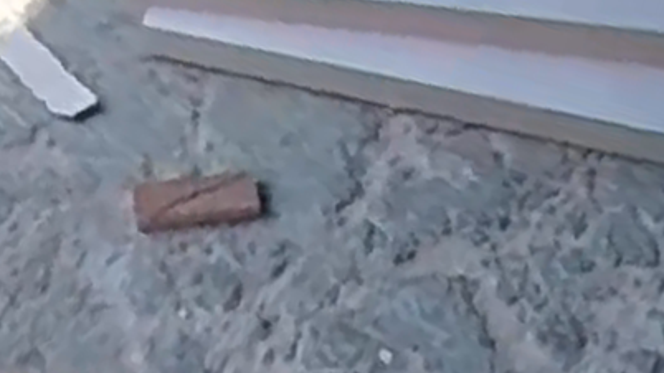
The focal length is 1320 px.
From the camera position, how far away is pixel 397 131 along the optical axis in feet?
2.326

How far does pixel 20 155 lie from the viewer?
2.261ft

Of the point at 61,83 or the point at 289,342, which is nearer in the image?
the point at 289,342

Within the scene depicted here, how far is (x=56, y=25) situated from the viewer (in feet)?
2.430

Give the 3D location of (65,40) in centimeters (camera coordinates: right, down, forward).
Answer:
(-15.0, -8.2, 73.4)

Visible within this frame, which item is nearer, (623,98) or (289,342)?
(289,342)

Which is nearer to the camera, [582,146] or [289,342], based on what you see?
[289,342]

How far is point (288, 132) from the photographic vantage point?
70.8cm

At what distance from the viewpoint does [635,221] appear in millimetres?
681

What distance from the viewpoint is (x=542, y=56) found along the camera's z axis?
2.375 ft

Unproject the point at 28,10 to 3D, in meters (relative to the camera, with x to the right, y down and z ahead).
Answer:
(-0.175, -0.102, 0.750)

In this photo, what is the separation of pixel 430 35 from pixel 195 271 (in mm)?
194

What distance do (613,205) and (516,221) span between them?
52mm

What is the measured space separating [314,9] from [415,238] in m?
0.152

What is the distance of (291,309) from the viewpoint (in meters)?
0.643

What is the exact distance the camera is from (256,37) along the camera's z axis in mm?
730

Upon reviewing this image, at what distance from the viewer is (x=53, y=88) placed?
713 mm

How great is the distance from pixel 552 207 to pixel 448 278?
7.2 cm

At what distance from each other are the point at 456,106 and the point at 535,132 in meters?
0.044

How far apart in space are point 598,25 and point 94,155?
0.279 m

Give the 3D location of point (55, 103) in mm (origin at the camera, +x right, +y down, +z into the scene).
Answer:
(-150, -45, 709)
